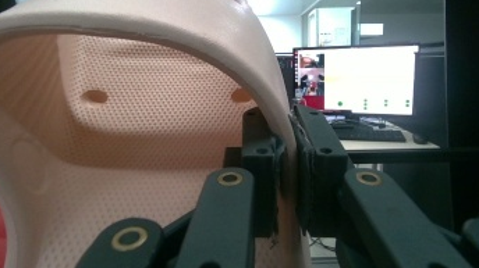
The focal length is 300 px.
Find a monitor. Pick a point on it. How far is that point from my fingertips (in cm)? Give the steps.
Where the fingertips would meet: at (278, 135), depth ≈ 11.2 cm
Monitor: at (354, 79), depth ≈ 153.7 cm
Ahead = object depth - fingertip depth = 153.7 - 11.2 = 142.5 cm
Right of the fingertips ≈ 50.4 cm
Down from the fingertips ≈ -17.9 cm
Straight-line distance = √(ahead² + right² + down²) = √(142.5² + 50.4² + (-17.9)²) = 152.2 cm
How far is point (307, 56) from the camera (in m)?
1.600
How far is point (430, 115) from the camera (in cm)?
144.3
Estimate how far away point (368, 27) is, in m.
4.379
